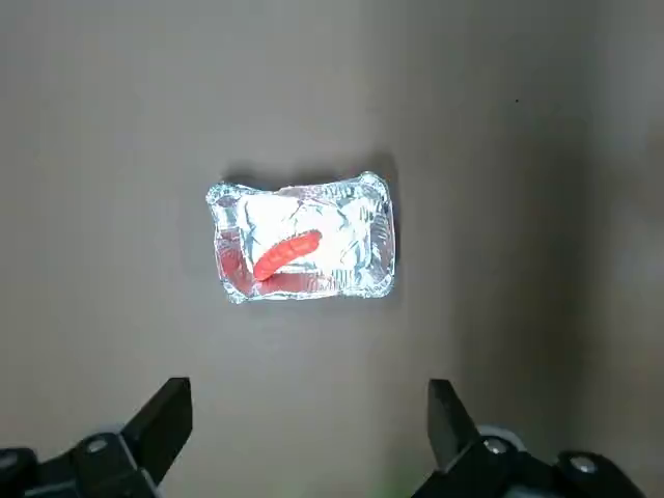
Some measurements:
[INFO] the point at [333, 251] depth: 53.7 centimetres
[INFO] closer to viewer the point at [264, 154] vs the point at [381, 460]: The point at [264, 154]
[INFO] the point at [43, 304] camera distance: 57.2 centimetres
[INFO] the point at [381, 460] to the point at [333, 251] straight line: 33.4 centimetres
